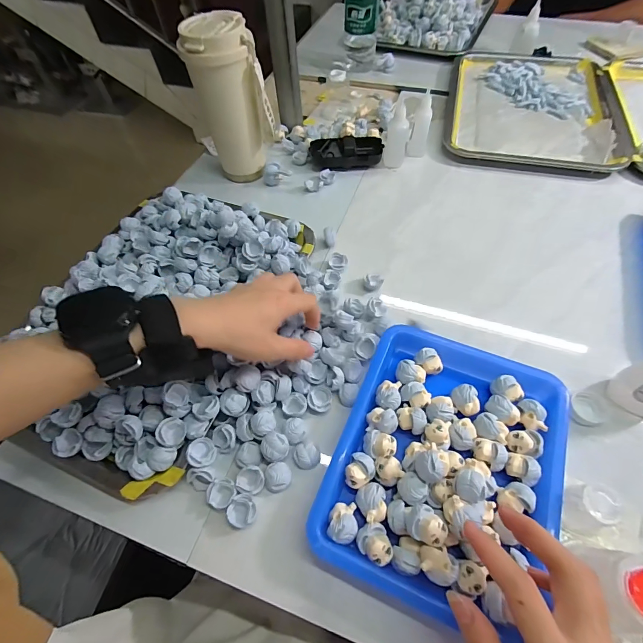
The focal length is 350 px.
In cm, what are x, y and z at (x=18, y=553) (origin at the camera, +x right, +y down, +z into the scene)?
(-55.8, 42.7, 65.2)

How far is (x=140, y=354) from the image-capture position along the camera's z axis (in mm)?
227

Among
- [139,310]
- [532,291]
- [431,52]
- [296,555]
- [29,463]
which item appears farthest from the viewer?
[431,52]

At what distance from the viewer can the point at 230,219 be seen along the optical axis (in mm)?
402

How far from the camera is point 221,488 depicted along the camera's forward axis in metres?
0.305

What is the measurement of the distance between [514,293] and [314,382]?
10.30 inches

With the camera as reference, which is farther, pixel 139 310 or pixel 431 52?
pixel 431 52

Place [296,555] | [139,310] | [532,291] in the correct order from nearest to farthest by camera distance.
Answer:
[139,310], [296,555], [532,291]

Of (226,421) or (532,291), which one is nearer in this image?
(226,421)

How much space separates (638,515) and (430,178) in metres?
0.455

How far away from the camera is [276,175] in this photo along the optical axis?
528 mm

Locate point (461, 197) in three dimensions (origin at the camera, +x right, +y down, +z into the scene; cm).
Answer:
(20.0, -17.6, 50.5)

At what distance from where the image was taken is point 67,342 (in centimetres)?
21.0

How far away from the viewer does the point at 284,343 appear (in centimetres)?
29.6

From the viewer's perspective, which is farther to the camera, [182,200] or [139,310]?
[182,200]

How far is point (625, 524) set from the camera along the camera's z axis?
0.921ft

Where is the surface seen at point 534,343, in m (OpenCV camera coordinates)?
(0.225, 0.024, 0.376)

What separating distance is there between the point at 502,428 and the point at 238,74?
19.14 inches

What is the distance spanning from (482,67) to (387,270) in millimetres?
541

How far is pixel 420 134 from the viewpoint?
21.32 inches

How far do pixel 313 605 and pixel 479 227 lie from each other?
1.477 feet

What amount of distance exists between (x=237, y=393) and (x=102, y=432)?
0.122m

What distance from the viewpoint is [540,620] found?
0.182 metres
